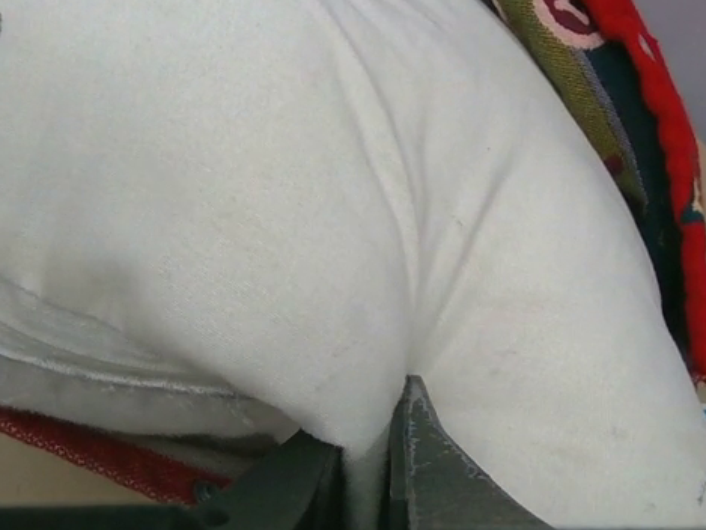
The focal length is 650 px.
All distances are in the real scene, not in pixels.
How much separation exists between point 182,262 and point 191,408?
0.03 m

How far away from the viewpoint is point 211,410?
0.400ft

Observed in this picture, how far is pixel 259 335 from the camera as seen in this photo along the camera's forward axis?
112 mm

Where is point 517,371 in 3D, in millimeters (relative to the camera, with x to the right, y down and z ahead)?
(37, 24, 141)

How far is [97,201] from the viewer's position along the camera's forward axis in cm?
11.7

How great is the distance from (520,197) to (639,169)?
0.186 feet

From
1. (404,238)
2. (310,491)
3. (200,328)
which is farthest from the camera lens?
(404,238)

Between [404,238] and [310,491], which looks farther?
[404,238]

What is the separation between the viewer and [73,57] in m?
0.12

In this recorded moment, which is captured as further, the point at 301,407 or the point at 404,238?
the point at 404,238

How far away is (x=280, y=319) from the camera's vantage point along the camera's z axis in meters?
0.11

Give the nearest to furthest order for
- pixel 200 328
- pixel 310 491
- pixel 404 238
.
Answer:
pixel 310 491
pixel 200 328
pixel 404 238

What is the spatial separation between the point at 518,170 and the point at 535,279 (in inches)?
1.10

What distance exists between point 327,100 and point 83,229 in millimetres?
50

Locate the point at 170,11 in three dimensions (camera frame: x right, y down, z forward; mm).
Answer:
(-33, -46, 122)

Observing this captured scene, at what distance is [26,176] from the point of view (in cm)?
11.9

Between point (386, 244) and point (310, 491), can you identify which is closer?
point (310, 491)

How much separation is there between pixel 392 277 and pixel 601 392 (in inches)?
2.31

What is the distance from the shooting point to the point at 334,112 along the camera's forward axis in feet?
0.42

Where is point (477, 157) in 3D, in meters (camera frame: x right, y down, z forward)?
(0.030, -0.026, 0.153)

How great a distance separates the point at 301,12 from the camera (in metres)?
0.13

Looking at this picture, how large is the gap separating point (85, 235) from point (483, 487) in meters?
0.08

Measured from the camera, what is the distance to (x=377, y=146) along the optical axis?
132mm
